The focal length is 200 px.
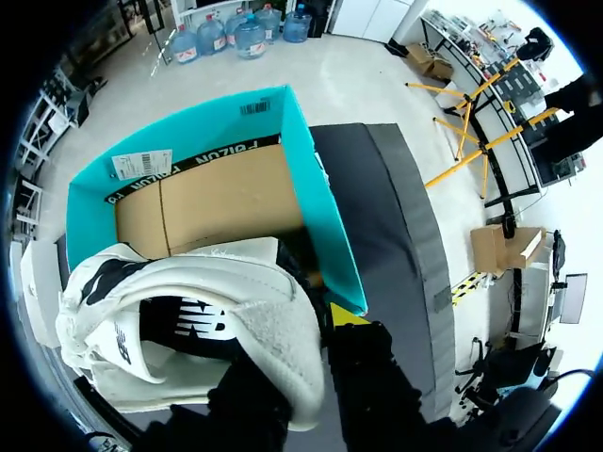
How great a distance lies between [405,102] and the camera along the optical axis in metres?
1.467

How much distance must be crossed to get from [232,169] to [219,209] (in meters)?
0.077

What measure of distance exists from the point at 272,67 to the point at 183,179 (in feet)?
5.490

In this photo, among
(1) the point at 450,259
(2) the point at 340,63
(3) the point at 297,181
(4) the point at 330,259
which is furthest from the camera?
(2) the point at 340,63

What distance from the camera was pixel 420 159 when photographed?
1.367m

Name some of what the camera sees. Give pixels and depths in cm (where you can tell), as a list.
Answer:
- brown cardboard liner (218,201): 30.9 cm
- black insole (184,325)

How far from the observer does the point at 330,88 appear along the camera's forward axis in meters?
1.333

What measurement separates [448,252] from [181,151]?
1657mm

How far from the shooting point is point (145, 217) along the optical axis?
0.272 metres

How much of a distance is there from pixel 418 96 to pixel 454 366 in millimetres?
2284

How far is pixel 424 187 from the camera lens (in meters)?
0.405

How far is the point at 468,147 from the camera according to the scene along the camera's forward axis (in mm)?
1576

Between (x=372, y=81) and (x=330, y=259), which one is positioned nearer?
(x=330, y=259)

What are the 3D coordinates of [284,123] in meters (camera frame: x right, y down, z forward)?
(-0.049, -0.169, 0.274)

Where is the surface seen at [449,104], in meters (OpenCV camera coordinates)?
(1.518, -1.447, 1.501)

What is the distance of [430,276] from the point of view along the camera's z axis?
375mm

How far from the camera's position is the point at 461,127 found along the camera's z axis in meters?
1.598

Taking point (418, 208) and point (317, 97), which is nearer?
point (418, 208)
